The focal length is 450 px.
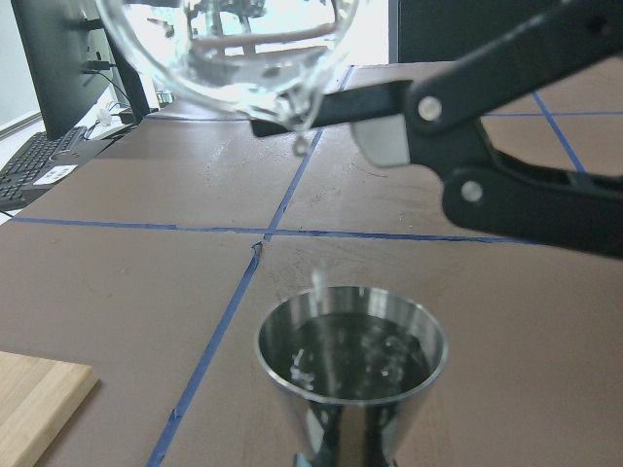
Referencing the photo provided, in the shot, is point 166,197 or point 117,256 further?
point 166,197

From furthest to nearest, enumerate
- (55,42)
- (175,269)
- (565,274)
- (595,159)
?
1. (55,42)
2. (595,159)
3. (175,269)
4. (565,274)

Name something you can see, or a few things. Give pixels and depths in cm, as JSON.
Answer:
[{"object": "jigger", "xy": [350, 365], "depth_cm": 15.3}]

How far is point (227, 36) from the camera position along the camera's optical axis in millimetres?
102

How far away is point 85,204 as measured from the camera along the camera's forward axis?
67.9 centimetres

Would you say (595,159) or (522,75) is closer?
(522,75)

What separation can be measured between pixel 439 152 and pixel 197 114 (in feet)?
3.14

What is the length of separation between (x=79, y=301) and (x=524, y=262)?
476 millimetres

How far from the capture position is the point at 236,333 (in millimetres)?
427

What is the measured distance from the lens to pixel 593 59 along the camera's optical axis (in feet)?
0.28

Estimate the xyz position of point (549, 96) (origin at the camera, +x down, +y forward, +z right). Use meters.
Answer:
(-0.269, 0.872, 0.459)

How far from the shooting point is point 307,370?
0.496ft

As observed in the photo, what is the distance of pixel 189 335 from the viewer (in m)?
0.43

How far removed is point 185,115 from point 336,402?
97.1 cm

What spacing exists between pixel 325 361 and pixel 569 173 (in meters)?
0.09

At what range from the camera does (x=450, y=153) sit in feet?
0.34

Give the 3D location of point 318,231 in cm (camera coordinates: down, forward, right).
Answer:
(-0.6, 56.0, 0.8)

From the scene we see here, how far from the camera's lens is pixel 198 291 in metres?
0.48
